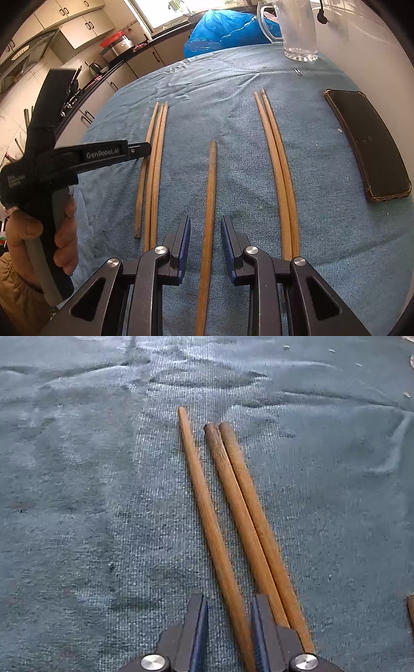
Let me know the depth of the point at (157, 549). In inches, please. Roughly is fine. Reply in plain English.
The camera is separated from the point at (157, 549) by 5 in.
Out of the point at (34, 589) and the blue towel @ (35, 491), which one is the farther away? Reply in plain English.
Comparing the point at (34, 589) with the blue towel @ (35, 491), the object at greater depth is the blue towel @ (35, 491).
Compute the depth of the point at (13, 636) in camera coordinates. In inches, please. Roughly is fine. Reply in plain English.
From the look of it, the point at (13, 636) is 4 in from the camera.
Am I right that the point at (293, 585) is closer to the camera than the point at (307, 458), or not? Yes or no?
yes
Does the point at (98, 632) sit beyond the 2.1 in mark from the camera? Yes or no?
yes
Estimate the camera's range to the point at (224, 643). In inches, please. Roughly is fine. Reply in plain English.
The z-distance from the camera to the point at (224, 643) is 5 in.
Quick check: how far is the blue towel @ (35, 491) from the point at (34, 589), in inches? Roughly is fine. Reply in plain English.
The point at (34, 589) lies at a distance from the blue towel @ (35, 491) of about 2 in.
